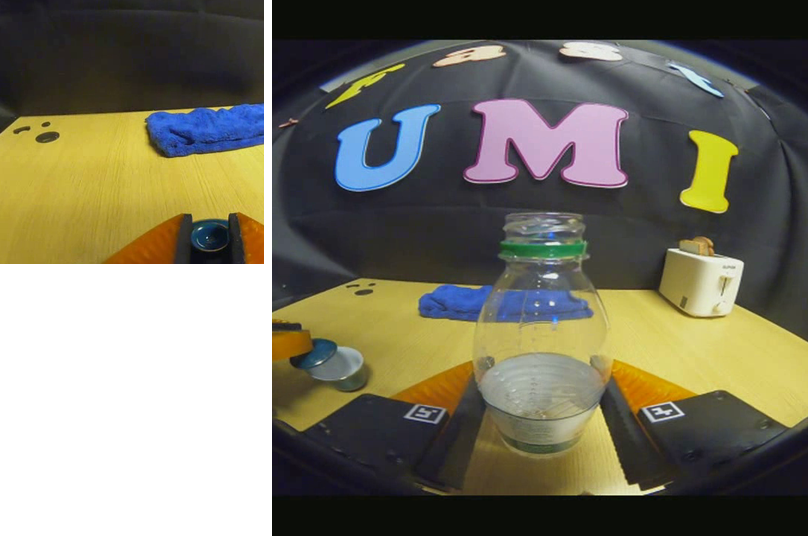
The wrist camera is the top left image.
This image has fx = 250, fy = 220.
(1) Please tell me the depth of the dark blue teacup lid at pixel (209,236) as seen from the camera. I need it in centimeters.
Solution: 12.0 centimeters
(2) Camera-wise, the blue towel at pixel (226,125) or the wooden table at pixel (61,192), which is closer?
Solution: the wooden table
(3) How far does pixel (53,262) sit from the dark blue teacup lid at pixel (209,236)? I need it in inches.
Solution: 7.8 inches
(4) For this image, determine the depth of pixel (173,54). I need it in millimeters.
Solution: 504 millimeters
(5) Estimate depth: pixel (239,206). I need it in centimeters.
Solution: 27.7 centimeters
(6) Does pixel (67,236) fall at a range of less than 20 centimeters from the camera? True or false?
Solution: false
